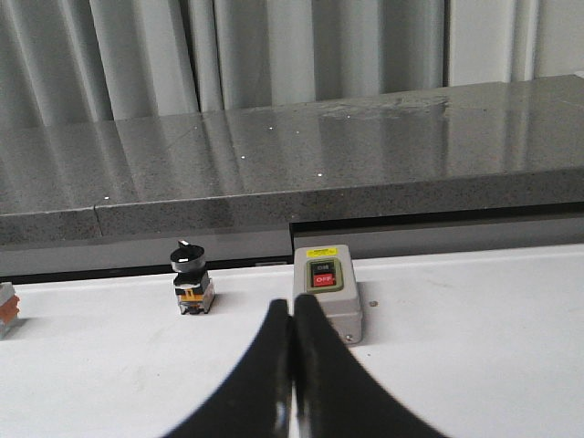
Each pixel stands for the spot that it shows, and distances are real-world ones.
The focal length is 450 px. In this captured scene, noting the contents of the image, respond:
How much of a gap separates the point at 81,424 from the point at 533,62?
107.3 cm

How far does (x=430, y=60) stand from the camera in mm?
1029

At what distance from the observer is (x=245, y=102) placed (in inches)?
43.61

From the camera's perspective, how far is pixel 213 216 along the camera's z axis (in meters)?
0.52

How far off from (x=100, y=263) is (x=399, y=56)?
0.82 meters

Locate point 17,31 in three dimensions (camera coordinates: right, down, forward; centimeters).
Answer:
(-62.7, -40.9, 104.6)

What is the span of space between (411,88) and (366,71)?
11.6 centimetres

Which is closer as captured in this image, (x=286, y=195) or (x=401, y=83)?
(x=286, y=195)

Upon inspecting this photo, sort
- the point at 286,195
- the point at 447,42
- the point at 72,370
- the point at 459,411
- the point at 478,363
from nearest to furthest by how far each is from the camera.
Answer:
1. the point at 459,411
2. the point at 478,363
3. the point at 72,370
4. the point at 286,195
5. the point at 447,42

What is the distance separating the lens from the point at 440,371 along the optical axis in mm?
358

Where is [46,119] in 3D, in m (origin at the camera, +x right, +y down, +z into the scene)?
(-0.609, -0.221, 1.136)

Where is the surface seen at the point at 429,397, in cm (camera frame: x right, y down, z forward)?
(10.4, 14.0, 33.6)

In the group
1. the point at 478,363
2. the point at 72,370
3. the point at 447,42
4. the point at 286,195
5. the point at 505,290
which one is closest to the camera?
the point at 478,363

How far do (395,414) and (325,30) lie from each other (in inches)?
42.62

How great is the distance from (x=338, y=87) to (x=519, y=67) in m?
0.41

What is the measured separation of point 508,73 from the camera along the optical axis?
101.1 centimetres

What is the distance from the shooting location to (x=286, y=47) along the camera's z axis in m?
1.07

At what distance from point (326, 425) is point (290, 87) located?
1086 mm

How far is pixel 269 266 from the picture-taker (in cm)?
54.1

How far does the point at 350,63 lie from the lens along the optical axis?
1.10 m

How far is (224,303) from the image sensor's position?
1.576 feet

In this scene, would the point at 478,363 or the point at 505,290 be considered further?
the point at 505,290
